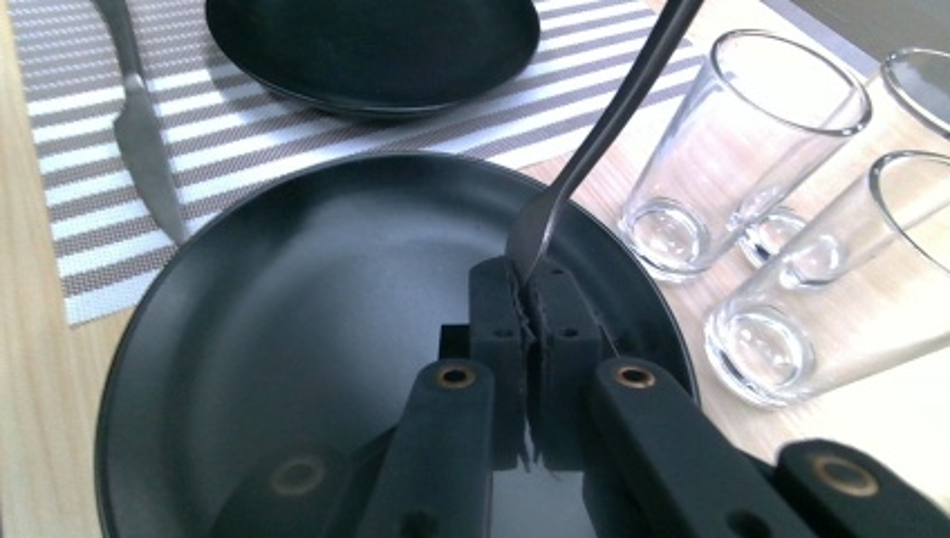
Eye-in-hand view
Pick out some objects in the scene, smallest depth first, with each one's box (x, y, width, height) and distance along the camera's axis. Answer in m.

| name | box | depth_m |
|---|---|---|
| clear glass cup | [706, 152, 244, 254] | 0.158 |
| clear glass cup | [618, 29, 254, 251] | 0.169 |
| large black plate | [96, 155, 599, 383] | 0.205 |
| clear glass cup | [739, 47, 211, 220] | 0.220 |
| metal butter knife | [94, 0, 94, 244] | 0.263 |
| striped placemat | [9, 0, 695, 323] | 0.271 |
| large black plate | [206, 0, 334, 117] | 0.311 |

